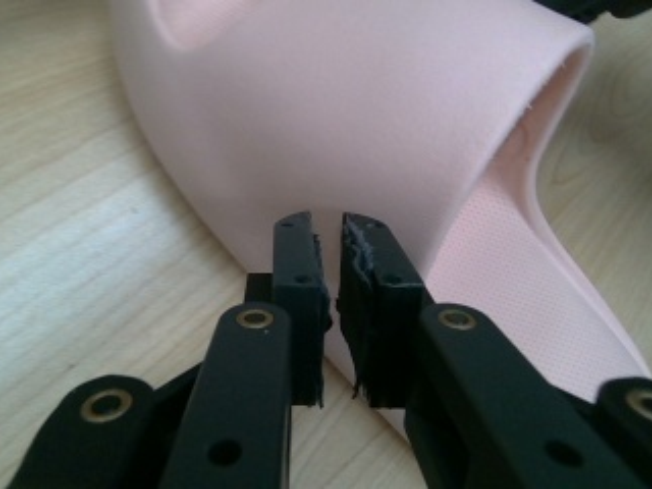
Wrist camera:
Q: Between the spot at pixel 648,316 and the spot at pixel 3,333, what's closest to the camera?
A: The spot at pixel 3,333.
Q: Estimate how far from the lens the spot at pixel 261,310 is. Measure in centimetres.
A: Approximately 6.9 cm.
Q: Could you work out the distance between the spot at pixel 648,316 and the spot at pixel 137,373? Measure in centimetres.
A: Approximately 23.0 cm.
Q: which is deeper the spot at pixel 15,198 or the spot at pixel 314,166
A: The spot at pixel 15,198.
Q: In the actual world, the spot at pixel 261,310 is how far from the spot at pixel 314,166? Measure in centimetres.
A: Approximately 4.0 cm.
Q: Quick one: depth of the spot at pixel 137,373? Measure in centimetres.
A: Approximately 12.3 cm.
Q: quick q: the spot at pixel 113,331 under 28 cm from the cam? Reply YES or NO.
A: YES.
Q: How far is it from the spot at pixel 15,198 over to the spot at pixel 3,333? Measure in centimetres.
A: Approximately 3.9 cm.
